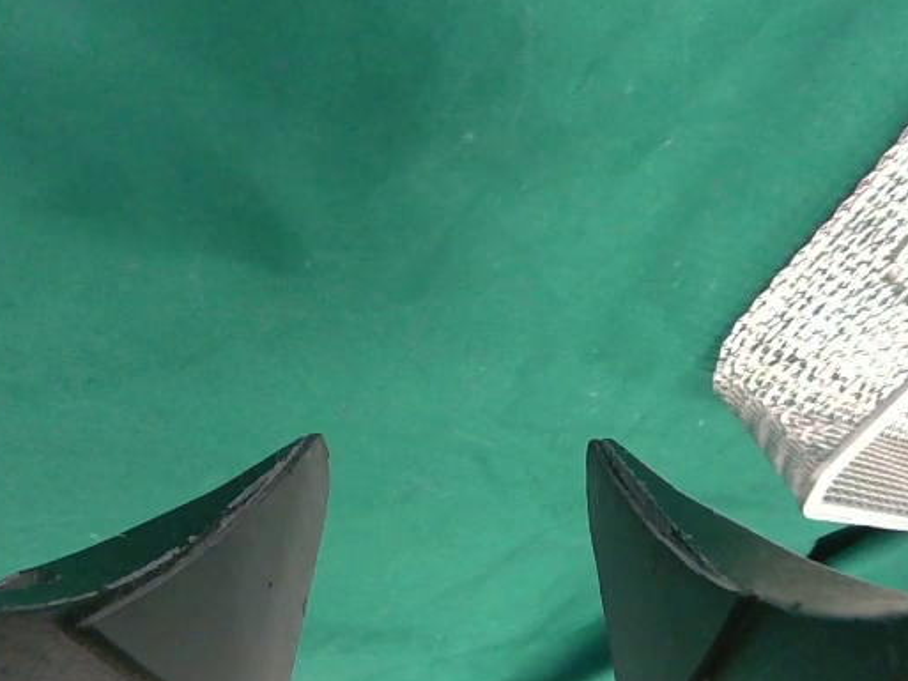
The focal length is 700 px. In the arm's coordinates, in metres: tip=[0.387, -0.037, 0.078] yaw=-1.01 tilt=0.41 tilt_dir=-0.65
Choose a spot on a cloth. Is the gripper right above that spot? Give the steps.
Cloth: pixel (438, 204)
Where the gripper would land: (382, 291)
Offset right in the picture ≈ 0.016 m
Offset up in the picture ≈ 0.024 m
Picture right, in the arm's axes = (cos(yaw), sin(yaw)) = (cos(-1.01), sin(-1.01)) = (0.532, -0.847)
Picture up, in the arm's axes = (-sin(yaw), cos(yaw)) = (0.847, 0.532)
Move = offset right × picture right + offset up × picture up = 0.016 × (0.532, -0.847) + 0.024 × (0.847, 0.532) = (0.029, -0.001) m
New position = tip + move = (0.387, -0.037) + (0.029, -0.001) = (0.416, -0.038) m
Distance to move = √(0.029² + (-0.001)²) = 0.029 m
Lined up (within 0.02 m)? 0.029 ≥ 0.02, so no
